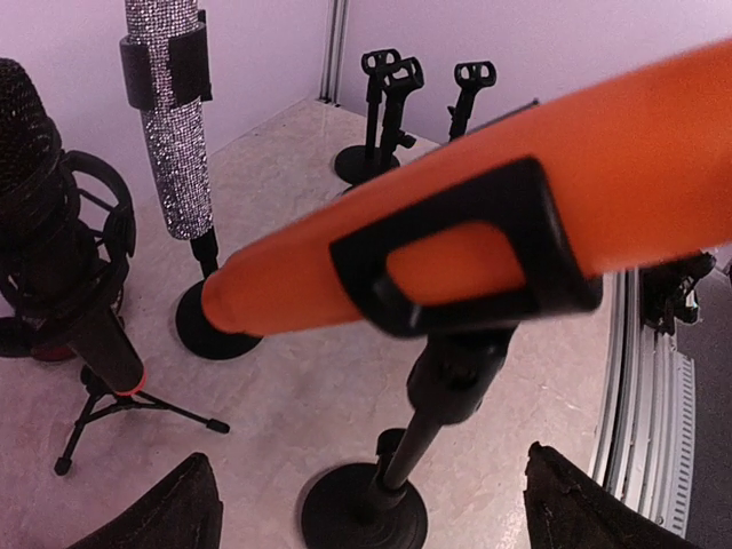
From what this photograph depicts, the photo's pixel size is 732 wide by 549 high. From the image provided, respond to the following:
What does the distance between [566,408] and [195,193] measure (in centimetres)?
44.1

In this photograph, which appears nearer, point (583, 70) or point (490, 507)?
point (490, 507)

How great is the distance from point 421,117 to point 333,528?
2.599 feet

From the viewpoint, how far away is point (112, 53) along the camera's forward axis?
0.377 m

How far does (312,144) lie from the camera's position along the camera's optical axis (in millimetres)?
708

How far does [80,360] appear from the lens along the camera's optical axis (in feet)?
1.227

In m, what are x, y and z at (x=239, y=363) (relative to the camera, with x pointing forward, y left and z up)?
(0.411, 0.136, -0.094)

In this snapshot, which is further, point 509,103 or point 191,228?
point 509,103

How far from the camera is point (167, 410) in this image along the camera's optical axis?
36.1 cm

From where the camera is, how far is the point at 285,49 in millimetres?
685

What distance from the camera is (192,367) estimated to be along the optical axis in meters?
0.397

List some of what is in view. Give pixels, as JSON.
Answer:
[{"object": "orange microphone", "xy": [482, 195]}, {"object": "stand", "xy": [440, 399]}, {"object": "black clip", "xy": [458, 273]}]

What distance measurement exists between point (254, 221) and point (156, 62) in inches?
15.33

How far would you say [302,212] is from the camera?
58.2 cm

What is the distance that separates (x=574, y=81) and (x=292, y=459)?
75.0 cm

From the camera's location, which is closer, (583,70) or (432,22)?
(583,70)

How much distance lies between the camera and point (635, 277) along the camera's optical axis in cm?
59.1

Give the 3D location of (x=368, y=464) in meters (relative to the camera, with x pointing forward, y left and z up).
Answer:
(0.347, -0.002, -0.176)
